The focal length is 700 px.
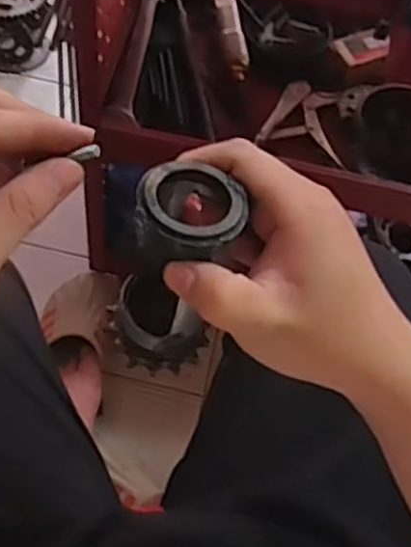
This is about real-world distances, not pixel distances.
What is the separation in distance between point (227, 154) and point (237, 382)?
29.9cm

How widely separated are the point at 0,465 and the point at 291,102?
0.69 metres

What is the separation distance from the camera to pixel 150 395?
1.10 m

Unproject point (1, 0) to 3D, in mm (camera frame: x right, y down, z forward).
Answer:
(-426, -570, 1407)

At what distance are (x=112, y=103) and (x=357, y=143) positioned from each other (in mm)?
339

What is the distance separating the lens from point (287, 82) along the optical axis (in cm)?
100.5

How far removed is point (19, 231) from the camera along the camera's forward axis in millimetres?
285

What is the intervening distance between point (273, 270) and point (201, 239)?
39 millimetres

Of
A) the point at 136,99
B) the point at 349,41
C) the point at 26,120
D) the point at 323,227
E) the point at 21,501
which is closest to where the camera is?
the point at 26,120

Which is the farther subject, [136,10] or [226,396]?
[136,10]

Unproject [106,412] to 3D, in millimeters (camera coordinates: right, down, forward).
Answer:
(-155, 215, 1097)

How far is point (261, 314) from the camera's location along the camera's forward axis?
0.983ft

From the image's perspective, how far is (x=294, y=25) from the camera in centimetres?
103.0

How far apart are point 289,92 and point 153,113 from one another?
21.1cm

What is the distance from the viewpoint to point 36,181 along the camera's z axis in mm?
287

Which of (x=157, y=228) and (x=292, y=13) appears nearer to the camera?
(x=157, y=228)

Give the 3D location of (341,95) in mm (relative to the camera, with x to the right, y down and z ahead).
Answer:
(196, -259, 1000)

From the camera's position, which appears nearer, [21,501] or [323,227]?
[323,227]

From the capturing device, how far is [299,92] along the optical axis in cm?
100.2

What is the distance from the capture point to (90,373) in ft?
3.46

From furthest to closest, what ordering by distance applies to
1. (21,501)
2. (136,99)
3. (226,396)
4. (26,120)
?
(136,99) → (226,396) → (21,501) → (26,120)

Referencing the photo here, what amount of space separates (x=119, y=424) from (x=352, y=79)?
24.81 inches

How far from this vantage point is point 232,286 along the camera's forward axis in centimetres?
29.3
